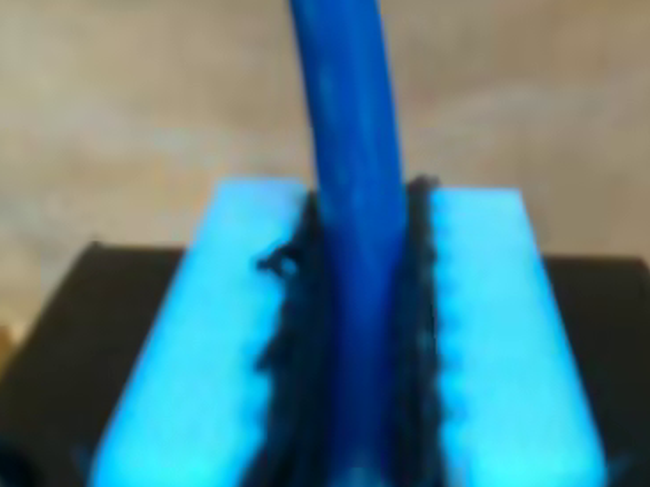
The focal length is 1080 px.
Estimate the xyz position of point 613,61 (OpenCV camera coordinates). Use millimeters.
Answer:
(120, -76, 443)

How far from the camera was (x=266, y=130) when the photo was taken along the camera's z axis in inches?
18.84

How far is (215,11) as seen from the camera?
0.44 metres

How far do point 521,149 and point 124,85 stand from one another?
0.17 m

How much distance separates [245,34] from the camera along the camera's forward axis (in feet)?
1.47

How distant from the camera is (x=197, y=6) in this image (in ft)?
1.44

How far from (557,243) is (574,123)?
2.51 inches

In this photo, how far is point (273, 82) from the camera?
18.18 inches

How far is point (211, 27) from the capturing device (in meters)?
0.44

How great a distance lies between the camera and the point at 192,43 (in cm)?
45.0

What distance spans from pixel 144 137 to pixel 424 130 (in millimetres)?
124

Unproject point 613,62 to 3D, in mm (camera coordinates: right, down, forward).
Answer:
(120, -75, 443)

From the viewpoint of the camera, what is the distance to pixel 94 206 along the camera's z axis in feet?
1.68

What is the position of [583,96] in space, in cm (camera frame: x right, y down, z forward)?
(11.0, -6.3, 45.3)

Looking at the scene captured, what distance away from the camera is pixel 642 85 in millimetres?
450

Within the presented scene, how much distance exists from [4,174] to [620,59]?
10.97 inches

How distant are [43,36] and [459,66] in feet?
0.56

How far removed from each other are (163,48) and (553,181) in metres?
0.18
